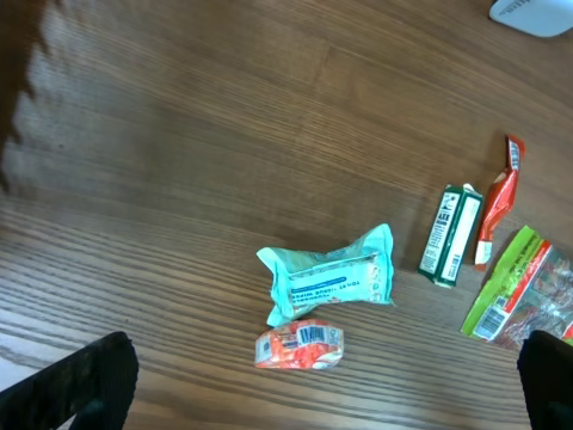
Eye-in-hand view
left or right to line up w/ the red-and-white packet @ (500,201)?

Right.

Project the fingertip-to-red-and-white packet @ (500,201) vector onto the approach axis: how long is it?

295 millimeters.

